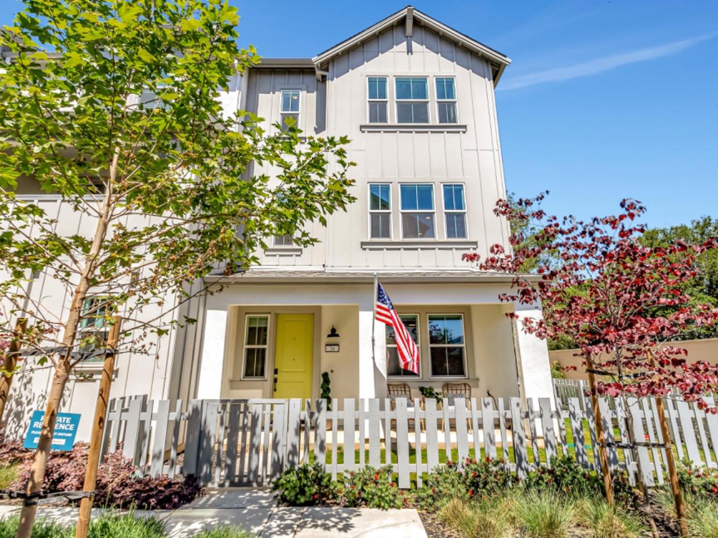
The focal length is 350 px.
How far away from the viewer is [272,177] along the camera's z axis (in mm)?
10619

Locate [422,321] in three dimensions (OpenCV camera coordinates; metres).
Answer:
(1.96, 1.61, 10.71)

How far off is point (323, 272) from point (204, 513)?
552 cm

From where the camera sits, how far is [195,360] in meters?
8.84

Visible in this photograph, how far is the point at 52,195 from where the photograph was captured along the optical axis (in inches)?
338

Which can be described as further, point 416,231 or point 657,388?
point 416,231

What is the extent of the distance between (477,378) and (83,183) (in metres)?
9.91

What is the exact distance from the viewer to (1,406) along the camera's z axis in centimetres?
309

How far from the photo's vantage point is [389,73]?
11.1 m

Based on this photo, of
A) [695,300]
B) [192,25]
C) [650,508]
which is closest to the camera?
[192,25]

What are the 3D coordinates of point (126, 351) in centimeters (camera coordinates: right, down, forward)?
(-205, 73, 319)

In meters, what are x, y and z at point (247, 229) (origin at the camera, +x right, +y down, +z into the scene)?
(-1.35, -0.48, 4.33)

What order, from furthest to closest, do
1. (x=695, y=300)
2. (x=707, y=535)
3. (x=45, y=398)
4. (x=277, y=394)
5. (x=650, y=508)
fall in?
(x=695, y=300) > (x=277, y=394) > (x=45, y=398) > (x=650, y=508) > (x=707, y=535)

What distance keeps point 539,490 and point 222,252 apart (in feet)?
17.2

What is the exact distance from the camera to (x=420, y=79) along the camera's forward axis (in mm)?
11005

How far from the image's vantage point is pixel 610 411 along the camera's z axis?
533 centimetres

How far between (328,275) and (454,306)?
4.36 m

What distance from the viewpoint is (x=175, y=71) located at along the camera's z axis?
2974 mm

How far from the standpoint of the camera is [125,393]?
7438 mm

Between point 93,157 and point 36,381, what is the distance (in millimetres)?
6499

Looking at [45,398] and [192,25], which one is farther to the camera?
[45,398]

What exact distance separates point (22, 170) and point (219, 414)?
14.3 ft

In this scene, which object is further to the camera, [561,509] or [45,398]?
[45,398]
